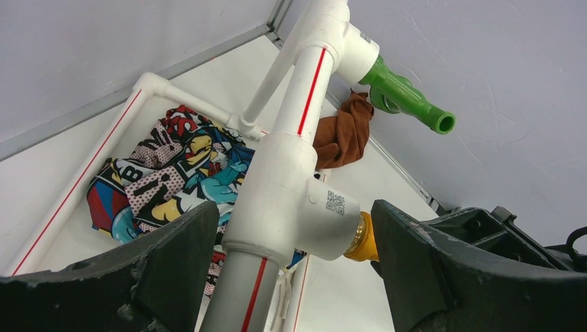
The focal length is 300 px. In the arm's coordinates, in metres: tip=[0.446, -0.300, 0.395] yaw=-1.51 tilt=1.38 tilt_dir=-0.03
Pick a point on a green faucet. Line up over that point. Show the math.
Green faucet: pixel (396, 98)
Spot straight below the gripper: (294, 203)
Offset right in the picture ≈ 0.103 m
Offset up in the picture ≈ 0.117 m
Picture right, in the arm's axes = (cos(yaw), sin(yaw)) = (cos(-1.51), sin(-1.51)) = (0.061, -0.998)
Picture up, in the arm's axes = (-sin(yaw), cos(yaw)) = (0.998, 0.061)
Move = offset right × picture right + offset up × picture up = 0.103 × (0.061, -0.998) + 0.117 × (0.998, 0.061) = (0.123, -0.096) m
New position = tip + move = (0.446, -0.300) + (0.123, -0.096) = (0.569, -0.396) m
Length of the move = √(0.123² + (-0.096)²) = 0.156 m
Lined up before the move (within 0.02 m)? 0.156 ≥ 0.02, so no
